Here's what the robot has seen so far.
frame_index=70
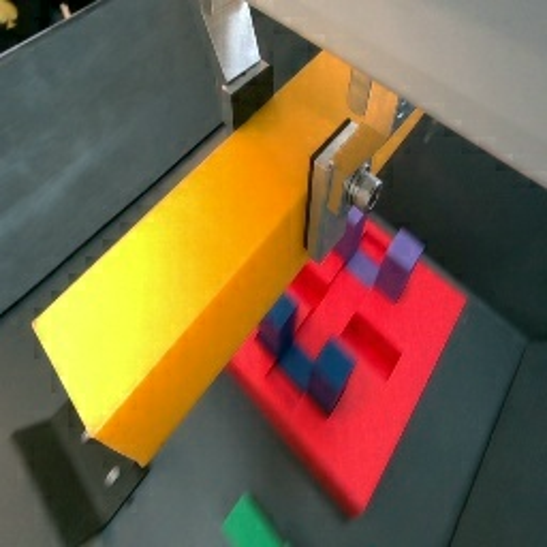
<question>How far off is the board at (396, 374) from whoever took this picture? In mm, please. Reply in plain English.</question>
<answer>About 361 millimetres from the camera.</answer>
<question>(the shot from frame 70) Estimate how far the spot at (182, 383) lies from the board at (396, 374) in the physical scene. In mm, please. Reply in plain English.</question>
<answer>Looks like 305 millimetres.</answer>
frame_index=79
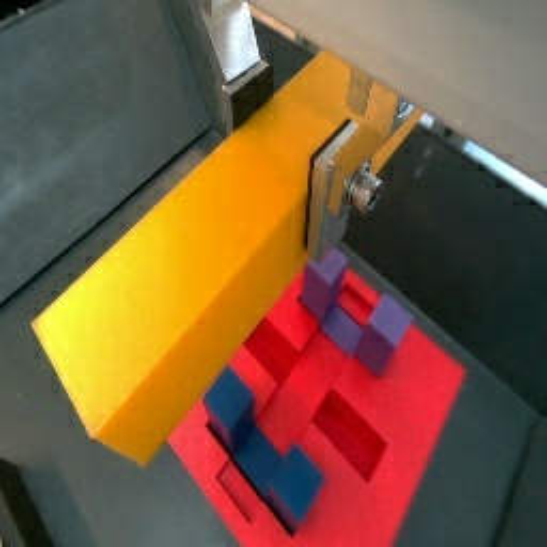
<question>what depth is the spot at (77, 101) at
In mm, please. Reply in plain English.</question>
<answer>Estimated at 448 millimetres.</answer>
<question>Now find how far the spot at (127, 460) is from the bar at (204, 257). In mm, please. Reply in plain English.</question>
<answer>About 308 millimetres, straight-line.</answer>
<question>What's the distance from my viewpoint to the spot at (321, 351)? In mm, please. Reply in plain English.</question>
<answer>Its depth is about 350 millimetres.</answer>
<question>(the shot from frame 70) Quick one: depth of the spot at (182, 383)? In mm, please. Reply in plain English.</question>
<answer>Approximately 113 millimetres.</answer>
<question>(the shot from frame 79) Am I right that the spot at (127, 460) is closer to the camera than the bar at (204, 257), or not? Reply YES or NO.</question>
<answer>NO.</answer>
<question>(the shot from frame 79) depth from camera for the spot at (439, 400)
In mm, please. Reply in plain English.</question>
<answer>Close to 319 millimetres.</answer>
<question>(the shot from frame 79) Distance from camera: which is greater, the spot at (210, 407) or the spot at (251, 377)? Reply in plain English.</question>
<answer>The farther one is the spot at (251, 377).</answer>
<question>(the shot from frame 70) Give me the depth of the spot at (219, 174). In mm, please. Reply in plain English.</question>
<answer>About 129 millimetres.</answer>
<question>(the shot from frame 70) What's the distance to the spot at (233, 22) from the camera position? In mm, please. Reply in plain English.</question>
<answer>Roughly 128 millimetres from the viewpoint.</answer>
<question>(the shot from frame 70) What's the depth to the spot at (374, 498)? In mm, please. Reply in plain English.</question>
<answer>Roughly 360 millimetres from the viewpoint.</answer>
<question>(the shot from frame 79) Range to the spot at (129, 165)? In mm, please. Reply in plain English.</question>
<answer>I'd say 488 millimetres.</answer>
